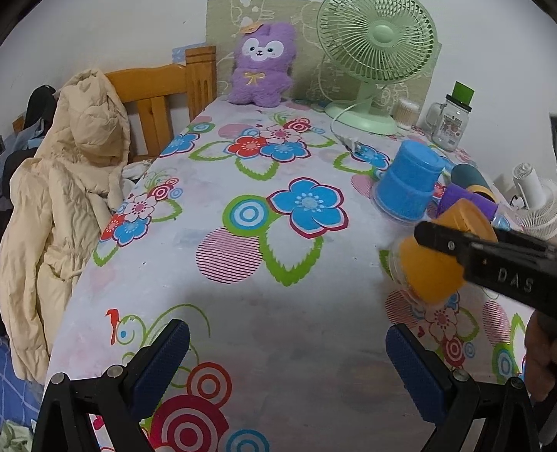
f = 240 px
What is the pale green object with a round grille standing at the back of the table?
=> An electric fan
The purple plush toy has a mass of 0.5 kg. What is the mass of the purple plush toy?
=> The purple plush toy has a mass of 0.5 kg.
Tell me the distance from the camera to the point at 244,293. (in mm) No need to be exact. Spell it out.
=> One hundred seventy-five millimetres.
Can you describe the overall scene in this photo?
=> A table with a white covering, patterned with colourful flowers and circles, fills most of the view, with a wooden chair and a beige garment beside it. Various items, including a fan and a plush toy, sit along the far side and right of the table. Black gripper parts show at the bottom and right edges.
